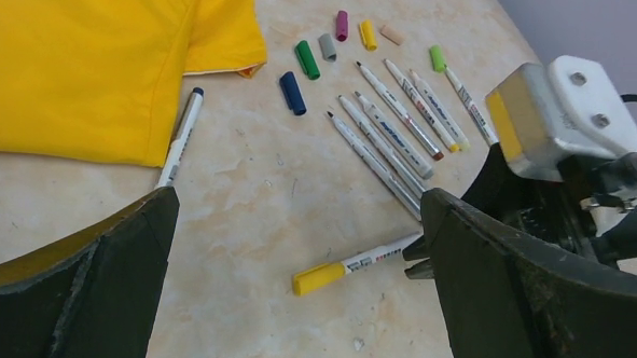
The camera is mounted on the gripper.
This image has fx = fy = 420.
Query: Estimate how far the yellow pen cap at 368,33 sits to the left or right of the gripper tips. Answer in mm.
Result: 77 mm to the right
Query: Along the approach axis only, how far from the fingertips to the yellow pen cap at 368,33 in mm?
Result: 332 mm
